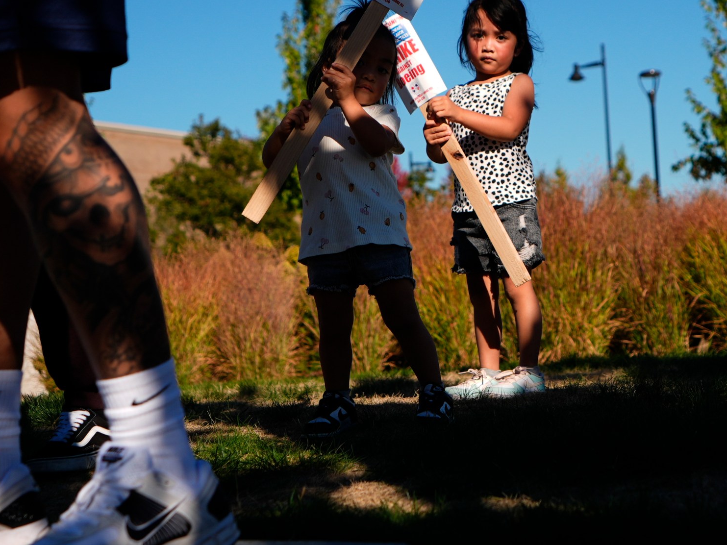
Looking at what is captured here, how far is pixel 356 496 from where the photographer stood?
6.91 feet

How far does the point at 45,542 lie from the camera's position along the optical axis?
4.65 feet

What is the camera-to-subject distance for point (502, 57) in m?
4.46

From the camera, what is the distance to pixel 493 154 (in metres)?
4.35

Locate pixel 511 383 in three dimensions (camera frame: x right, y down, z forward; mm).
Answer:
(641, 480, 4001)

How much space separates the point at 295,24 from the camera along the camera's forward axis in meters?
15.9

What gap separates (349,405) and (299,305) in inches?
191

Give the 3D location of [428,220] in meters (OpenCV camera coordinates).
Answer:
(0.58, -0.47, 8.28)

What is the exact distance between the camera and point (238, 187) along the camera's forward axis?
19.0 m

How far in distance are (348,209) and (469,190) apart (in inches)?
23.5

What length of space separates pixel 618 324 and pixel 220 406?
12.1 ft

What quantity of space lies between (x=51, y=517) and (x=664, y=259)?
18.7 ft

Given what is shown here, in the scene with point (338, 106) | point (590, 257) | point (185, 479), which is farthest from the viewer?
point (590, 257)

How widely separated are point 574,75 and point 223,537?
25.1 metres

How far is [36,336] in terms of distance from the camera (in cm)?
665

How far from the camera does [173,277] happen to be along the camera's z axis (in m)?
8.07

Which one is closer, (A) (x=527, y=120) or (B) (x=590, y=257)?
(A) (x=527, y=120)

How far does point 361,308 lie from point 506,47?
3.29 metres

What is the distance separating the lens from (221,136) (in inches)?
846

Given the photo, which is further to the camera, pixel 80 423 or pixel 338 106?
pixel 338 106

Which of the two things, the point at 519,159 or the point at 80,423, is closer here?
the point at 80,423

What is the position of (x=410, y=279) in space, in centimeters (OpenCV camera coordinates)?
(17, 3, 337)

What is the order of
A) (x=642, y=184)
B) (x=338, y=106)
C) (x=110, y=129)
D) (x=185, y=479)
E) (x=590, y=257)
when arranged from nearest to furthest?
1. (x=185, y=479)
2. (x=338, y=106)
3. (x=590, y=257)
4. (x=642, y=184)
5. (x=110, y=129)
